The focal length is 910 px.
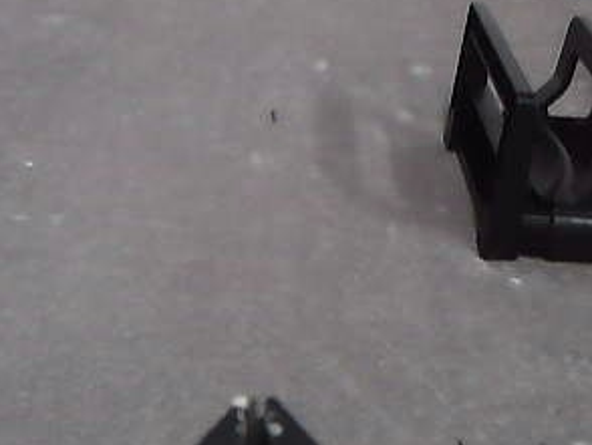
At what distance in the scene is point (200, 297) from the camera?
0.37m

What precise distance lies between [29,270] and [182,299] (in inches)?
2.65

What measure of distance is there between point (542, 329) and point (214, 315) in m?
0.13

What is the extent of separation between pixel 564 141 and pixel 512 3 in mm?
274

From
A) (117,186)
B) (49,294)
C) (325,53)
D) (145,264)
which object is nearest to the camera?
(49,294)

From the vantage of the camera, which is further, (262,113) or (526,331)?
(262,113)

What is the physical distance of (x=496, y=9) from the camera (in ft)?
2.33

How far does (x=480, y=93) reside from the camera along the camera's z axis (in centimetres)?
47.2

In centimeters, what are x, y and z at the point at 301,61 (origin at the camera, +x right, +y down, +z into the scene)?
(0.3, -10.5, 59.8)

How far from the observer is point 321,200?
450 mm

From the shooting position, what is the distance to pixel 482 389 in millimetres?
341

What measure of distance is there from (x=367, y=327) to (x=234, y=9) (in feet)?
1.22

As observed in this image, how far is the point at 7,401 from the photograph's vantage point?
0.32m

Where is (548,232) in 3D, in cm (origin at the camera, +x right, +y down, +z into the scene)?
(11.2, 0.5, 41.4)

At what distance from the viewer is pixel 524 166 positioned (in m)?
0.40

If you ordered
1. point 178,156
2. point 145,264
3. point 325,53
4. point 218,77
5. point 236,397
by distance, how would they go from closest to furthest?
point 236,397 → point 145,264 → point 178,156 → point 218,77 → point 325,53

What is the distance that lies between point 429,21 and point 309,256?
0.33m

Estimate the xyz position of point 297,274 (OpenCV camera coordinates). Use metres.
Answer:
(0.000, 0.023, 0.394)

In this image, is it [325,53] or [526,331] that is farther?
[325,53]

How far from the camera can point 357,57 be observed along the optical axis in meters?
0.61

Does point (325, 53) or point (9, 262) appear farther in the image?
point (325, 53)

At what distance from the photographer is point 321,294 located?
0.38 meters

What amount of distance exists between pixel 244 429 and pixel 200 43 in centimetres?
52.0
